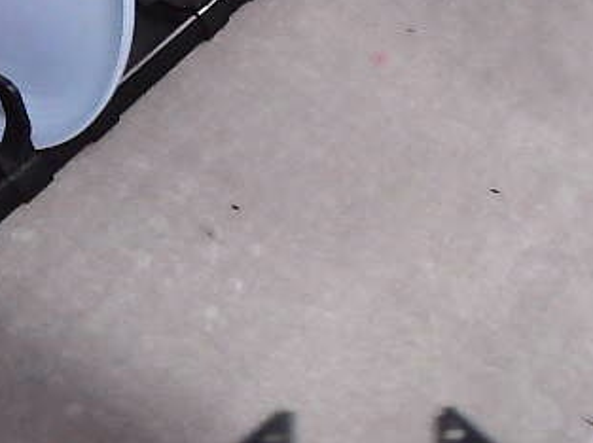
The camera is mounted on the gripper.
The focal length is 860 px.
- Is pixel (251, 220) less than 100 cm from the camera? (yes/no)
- Yes
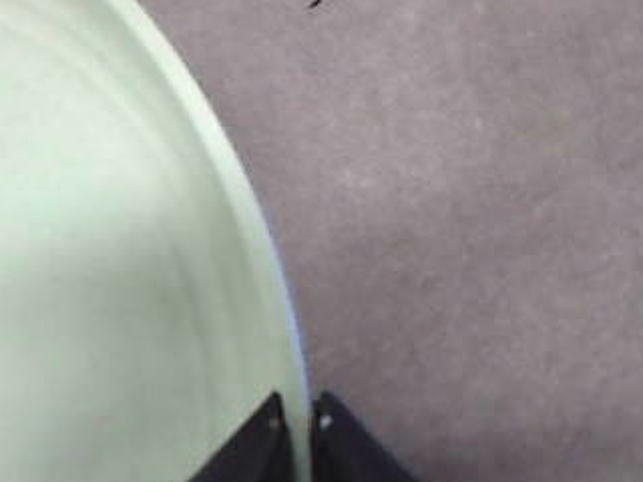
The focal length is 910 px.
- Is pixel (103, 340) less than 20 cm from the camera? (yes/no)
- Yes
